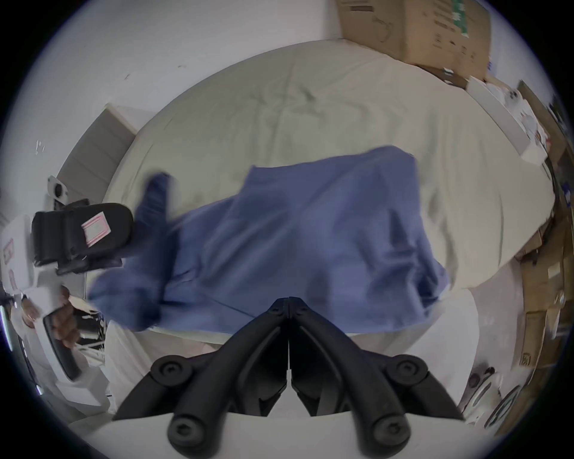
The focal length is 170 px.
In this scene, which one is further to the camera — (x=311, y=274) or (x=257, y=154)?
(x=257, y=154)

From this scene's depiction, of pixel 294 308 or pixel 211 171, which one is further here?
pixel 211 171

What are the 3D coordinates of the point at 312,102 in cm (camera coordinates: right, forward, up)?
(4.6, 24.9, 23.1)

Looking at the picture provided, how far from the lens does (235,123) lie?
284mm

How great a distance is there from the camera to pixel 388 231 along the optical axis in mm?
145

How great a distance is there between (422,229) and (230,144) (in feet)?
0.997

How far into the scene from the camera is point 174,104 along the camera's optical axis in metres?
0.607

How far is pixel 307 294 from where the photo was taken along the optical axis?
5.63 inches

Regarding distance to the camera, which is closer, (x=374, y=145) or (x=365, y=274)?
(x=365, y=274)

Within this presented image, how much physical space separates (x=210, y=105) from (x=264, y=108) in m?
0.252

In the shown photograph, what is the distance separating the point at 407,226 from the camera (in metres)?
0.139

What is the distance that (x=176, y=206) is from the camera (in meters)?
0.247

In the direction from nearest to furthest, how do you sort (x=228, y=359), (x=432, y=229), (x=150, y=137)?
(x=228, y=359), (x=432, y=229), (x=150, y=137)

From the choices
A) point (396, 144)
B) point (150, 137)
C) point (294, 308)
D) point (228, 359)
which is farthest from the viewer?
point (150, 137)

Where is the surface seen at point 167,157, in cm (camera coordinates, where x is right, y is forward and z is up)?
(-30.1, 33.3, 18.2)

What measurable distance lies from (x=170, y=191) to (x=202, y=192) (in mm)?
99

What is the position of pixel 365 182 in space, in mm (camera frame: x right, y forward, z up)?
(82, 161, 50)

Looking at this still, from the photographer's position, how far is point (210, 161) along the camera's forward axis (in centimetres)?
26.0

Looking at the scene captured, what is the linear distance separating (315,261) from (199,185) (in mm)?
217

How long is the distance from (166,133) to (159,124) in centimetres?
25.9

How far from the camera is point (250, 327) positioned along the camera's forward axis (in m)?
0.070

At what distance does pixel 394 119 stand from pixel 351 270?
240mm

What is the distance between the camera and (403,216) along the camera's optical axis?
142 millimetres
